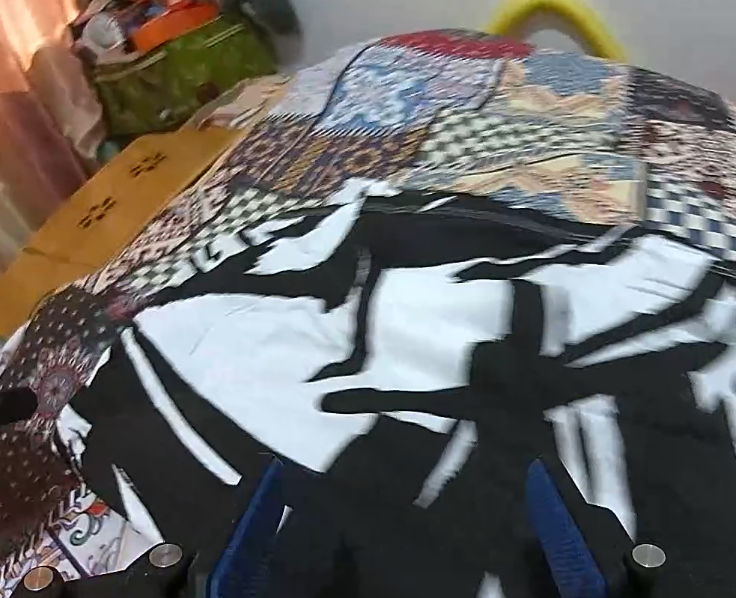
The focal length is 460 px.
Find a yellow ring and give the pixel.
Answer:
[556,16]

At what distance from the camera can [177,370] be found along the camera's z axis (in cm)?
27.1

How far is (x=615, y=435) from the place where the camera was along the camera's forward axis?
167 millimetres

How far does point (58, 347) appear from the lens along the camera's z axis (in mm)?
359

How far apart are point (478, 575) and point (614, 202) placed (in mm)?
269

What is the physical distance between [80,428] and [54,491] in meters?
0.047

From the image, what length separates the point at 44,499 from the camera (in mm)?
226

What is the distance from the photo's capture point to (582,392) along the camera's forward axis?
0.183 meters

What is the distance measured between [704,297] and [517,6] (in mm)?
1282

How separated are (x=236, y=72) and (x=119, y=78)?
446mm

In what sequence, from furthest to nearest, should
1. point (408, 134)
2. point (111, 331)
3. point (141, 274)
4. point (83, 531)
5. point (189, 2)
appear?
point (189, 2) > point (408, 134) > point (141, 274) > point (111, 331) > point (83, 531)

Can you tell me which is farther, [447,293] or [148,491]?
[447,293]

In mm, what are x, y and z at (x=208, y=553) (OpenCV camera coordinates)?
(-30, 45, 71)

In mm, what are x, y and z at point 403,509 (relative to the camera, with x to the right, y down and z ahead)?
(13, 82, 167)

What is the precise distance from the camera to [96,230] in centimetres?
64.8

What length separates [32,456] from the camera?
0.282 meters

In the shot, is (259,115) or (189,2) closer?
(259,115)

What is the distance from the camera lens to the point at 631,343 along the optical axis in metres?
0.191

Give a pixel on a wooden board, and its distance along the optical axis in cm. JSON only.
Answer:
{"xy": [118, 215], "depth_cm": 66.2}
